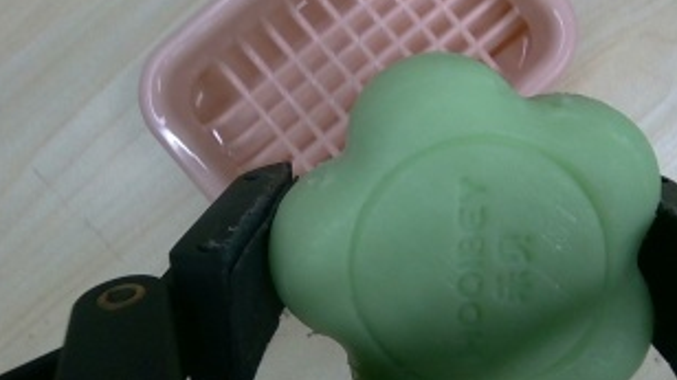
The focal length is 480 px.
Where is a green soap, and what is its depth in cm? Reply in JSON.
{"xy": [456, 236], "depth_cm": 7.0}
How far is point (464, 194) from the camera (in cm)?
6.9
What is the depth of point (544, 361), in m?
0.075
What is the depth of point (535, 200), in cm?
7.0
